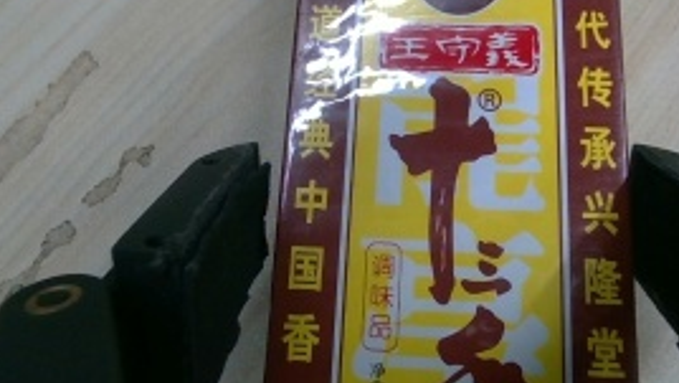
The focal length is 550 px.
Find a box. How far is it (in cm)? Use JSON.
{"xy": [452, 341], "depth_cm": 8.7}
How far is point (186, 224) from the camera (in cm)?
6.8
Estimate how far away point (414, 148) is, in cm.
9.4
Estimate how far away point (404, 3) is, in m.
0.100
